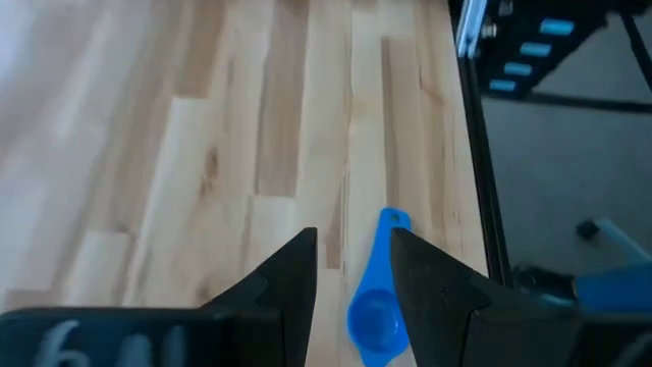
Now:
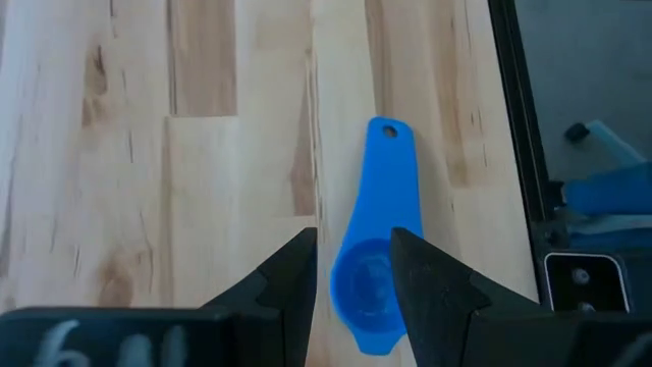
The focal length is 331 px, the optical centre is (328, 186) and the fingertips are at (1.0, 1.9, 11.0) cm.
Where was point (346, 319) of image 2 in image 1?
[357, 343]
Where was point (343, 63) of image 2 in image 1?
[367, 171]
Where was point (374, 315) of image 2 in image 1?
[379, 341]
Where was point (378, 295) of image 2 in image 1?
[383, 325]
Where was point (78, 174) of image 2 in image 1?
[192, 227]
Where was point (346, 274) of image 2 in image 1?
[359, 311]
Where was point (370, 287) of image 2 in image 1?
[377, 321]
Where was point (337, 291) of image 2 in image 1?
[351, 322]
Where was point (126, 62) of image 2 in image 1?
[231, 160]
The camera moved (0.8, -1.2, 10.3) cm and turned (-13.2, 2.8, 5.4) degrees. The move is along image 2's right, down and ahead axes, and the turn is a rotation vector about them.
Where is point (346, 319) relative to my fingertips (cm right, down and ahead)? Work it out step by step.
In image 1: (357, 343)
Lens distortion: small
Corrected for the turn = (357, 343) rotated by (13.2, -2.8, -5.4) degrees = (349, 255)
Shift in y = 255 - 319 = -64 px
Pixels from centre = 255 - 186 = 69 px
Depth = (focal length * move down - pixels from centre * move ahead) / shift = (331 * (-1.2) - 69 * 10.3) / (-64) = (-397.2 - 710.7) / (-64) = -1107.9 / (-64) = 17.3 cm
Right of the camera = (x - centre x) * depth / focal length = (346 - 328) * 17.3 / 331 = 0.9 cm
Down from the camera = (y - centre y) * depth / focal length = (319 - 186) * 17.3 / 331 = 7.0 cm
Offset = (right, down, depth) - fingertips = (0.9, 7.0, 17.3) - (1.0, 1.9, 11.0) = (-0.1, 5.1, 6.3) cm
Between the fingers? no
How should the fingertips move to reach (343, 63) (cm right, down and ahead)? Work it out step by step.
In image 1: (367, 171)
Lens distortion: small
Corrected for the turn = (367, 171) rotated by (13.2, -2.8, -5.4) degrees = (347, 90)
Shift in y = 90 - 63 = 27 px
Pixels from centre = 90 - 186 = -96 px
Depth = (focal length * move down - pixels from centre * move ahead) / shift = (331 * (-1.2) - (-96) * 10.3) / 27 = (-397.2 - (-988.8)) / 27 = 591.6 / 27 = 21.9 cm
Right of the camera = (x - centre x) * depth / focal length = (343 - 328) * 21.9 / 331 = 1.0 cm
Down from the camera = (y - centre y) * depth / focal length = (63 - 186) * 21.9 / 331 = -8.1 cm
Offset = (right, down, depth) - fingertips = (1.0, -8.1, 21.9) - (1.0, 1.9, 11.0) = (0.0, -10.0, 10.9) cm
Between the fingers? no
